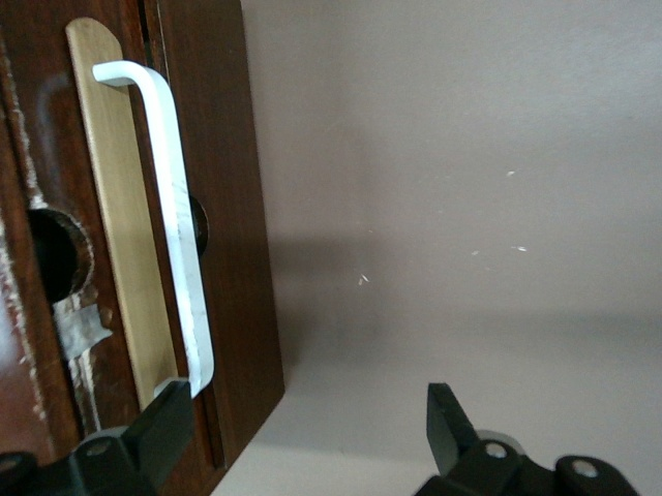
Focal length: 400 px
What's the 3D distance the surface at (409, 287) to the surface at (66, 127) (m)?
About 0.243 m
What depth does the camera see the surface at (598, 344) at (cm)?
About 28.7 cm
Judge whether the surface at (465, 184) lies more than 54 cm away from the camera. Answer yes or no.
No
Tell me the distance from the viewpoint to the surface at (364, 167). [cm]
About 31.0 cm
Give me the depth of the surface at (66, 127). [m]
About 0.168 m
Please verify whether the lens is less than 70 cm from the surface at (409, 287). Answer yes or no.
Yes
